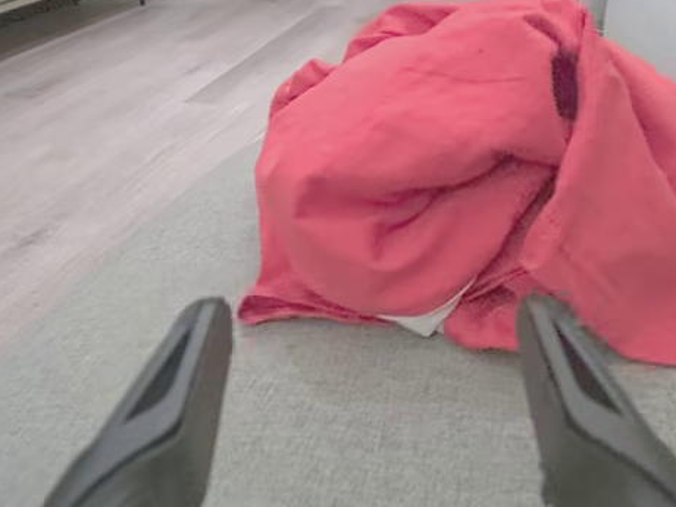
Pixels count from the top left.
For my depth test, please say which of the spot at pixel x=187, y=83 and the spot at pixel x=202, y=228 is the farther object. The spot at pixel x=187, y=83.
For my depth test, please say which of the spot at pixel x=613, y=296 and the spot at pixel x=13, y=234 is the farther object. The spot at pixel x=13, y=234.
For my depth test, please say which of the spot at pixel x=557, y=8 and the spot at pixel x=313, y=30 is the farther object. The spot at pixel x=313, y=30.
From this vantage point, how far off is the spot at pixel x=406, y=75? 256 millimeters.
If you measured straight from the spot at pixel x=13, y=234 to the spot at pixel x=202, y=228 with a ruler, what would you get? 985 millimeters.
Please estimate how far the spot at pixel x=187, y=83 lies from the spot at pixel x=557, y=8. 1802 millimeters.
